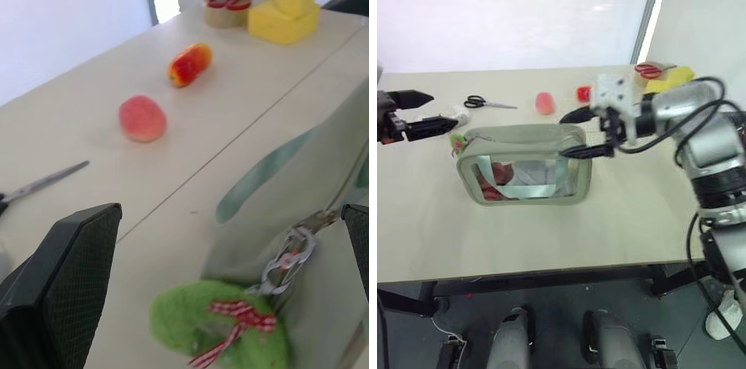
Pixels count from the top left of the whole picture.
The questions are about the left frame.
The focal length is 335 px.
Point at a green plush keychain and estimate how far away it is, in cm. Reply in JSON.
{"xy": [224, 328], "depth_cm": 15.7}
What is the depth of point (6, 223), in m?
0.386
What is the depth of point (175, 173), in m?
0.417
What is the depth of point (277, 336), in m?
0.156
